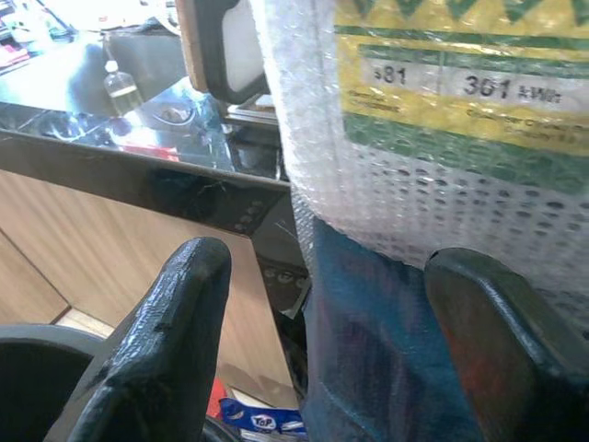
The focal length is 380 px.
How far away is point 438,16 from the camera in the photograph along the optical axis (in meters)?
0.101

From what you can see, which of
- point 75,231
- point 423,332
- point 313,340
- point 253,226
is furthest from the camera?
point 75,231

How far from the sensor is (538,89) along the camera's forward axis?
0.326 feet

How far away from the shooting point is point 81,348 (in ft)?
0.557

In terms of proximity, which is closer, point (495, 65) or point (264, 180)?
point (495, 65)

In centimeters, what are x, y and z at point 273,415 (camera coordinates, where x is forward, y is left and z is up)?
(71.0, 4.1, -36.7)

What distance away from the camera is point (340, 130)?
0.151 m

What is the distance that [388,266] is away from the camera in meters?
0.208

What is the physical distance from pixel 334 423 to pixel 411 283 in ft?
0.780

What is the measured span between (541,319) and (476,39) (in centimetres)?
7.5

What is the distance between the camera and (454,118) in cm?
11.8

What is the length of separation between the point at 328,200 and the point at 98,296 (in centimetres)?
89.3

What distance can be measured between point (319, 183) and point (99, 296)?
2.928 ft

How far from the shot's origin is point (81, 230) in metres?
0.757

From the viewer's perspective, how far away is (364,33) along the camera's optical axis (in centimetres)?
11.6

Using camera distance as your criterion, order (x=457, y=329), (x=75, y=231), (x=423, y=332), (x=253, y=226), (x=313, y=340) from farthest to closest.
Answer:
1. (x=75, y=231)
2. (x=253, y=226)
3. (x=313, y=340)
4. (x=423, y=332)
5. (x=457, y=329)

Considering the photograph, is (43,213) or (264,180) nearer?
(264,180)

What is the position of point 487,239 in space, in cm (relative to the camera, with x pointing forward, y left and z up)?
(14.8, -7.7, -0.7)

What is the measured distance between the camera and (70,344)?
17.1 cm

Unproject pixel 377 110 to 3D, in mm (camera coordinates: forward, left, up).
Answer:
(134, -30, 40)

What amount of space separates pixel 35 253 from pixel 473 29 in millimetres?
1082

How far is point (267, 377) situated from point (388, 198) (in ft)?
2.329

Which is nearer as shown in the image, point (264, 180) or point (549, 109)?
point (549, 109)
